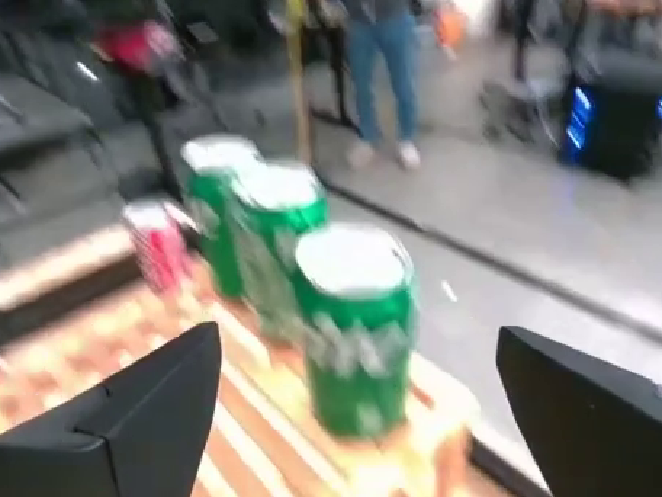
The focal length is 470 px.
Operator: Relative to the hand, does the green canned beverage at (280, 201) fall on the left or right?
Robot: left
Operator: Is the gripper's aim off the green can at (354, 275) by no more than 5 cm? Return a boolean.
Robot: true
